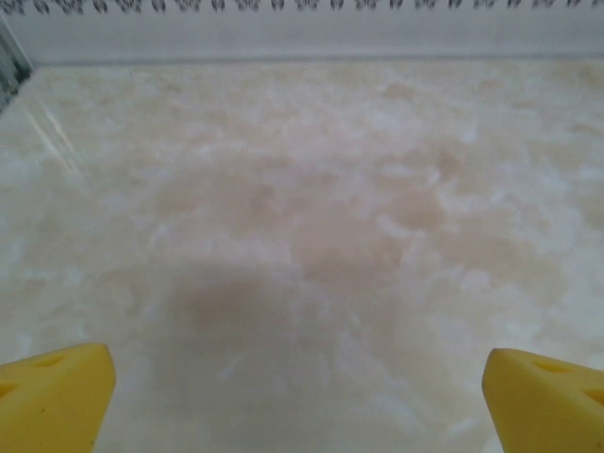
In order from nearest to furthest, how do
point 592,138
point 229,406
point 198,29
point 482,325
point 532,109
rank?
point 229,406 → point 482,325 → point 592,138 → point 532,109 → point 198,29

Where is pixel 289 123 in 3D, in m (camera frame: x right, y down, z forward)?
(-0.006, -0.092, 0.320)

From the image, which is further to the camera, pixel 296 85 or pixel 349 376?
pixel 296 85

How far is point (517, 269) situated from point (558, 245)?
1.49 inches

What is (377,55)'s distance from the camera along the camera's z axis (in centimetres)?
41.1

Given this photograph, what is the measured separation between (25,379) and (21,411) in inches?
0.40

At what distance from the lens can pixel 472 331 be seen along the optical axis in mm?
206

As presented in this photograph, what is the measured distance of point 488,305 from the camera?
0.22 m

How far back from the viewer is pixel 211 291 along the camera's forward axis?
0.735ft

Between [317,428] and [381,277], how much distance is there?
9.3cm

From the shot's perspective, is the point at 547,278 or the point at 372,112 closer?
the point at 547,278

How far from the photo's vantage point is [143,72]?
37.3 cm

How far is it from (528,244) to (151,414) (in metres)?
0.25

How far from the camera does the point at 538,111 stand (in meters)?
0.33

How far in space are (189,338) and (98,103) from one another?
257 millimetres

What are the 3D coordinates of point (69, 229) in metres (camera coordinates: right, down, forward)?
(-0.156, 0.000, 0.254)

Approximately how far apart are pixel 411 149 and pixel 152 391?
24.8cm

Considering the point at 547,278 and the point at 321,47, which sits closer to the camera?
the point at 547,278

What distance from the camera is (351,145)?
0.30 metres

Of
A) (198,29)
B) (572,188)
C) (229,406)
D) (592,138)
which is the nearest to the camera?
(229,406)

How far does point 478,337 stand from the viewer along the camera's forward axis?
0.671 feet

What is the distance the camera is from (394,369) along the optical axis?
0.20 m

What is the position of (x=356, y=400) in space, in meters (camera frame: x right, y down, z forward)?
(0.030, 0.086, 0.186)
